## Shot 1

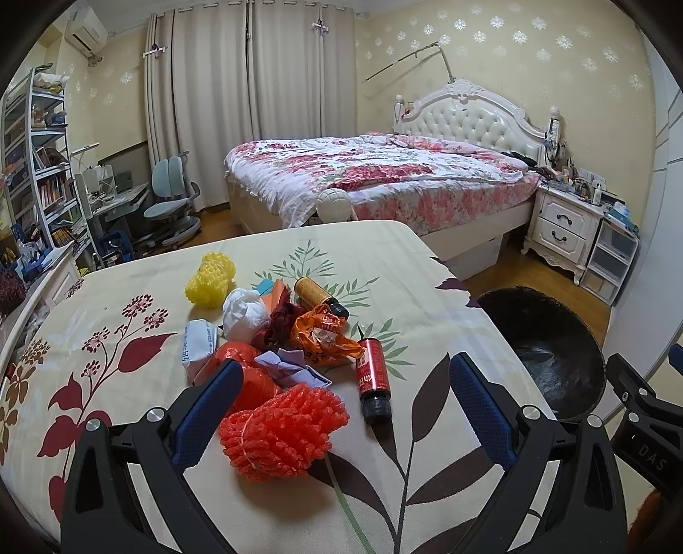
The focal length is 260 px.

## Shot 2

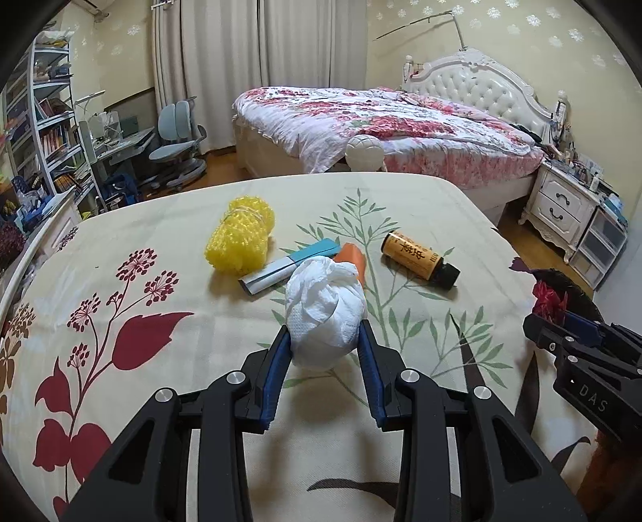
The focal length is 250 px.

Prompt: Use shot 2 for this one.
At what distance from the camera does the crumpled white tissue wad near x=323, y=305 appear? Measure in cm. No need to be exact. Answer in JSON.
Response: {"estimate_cm": 11}

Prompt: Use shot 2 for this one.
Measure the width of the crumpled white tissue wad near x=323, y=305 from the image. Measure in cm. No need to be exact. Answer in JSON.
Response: {"estimate_cm": 4}

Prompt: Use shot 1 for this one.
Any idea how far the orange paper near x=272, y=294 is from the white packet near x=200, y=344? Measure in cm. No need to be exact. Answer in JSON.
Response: {"estimate_cm": 10}

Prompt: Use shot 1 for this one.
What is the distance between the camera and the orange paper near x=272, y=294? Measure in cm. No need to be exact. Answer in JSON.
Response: {"estimate_cm": 28}

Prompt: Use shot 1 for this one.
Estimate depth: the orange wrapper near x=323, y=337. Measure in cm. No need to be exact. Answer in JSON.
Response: {"estimate_cm": 20}

